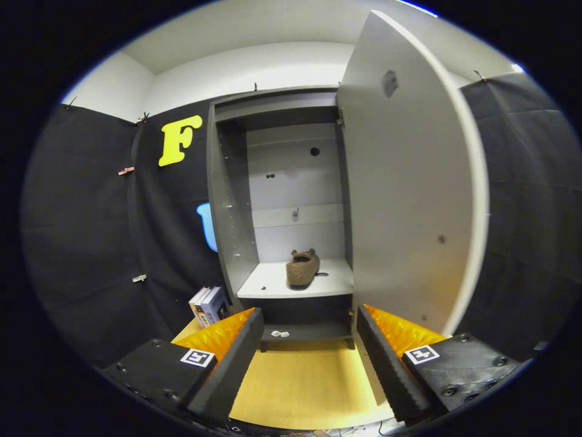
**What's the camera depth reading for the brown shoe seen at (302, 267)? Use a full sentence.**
In camera coordinates, the brown shoe seen at (302, 267) has a depth of 52.0 cm.

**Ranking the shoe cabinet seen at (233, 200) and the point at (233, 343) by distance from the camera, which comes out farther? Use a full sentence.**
Out of the shoe cabinet seen at (233, 200) and the point at (233, 343), the one further from the camera is the shoe cabinet seen at (233, 200).

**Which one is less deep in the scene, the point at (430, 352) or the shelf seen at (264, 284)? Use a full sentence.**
The point at (430, 352) and the shelf seen at (264, 284) differ in depth, and the closer of them is the point at (430, 352).

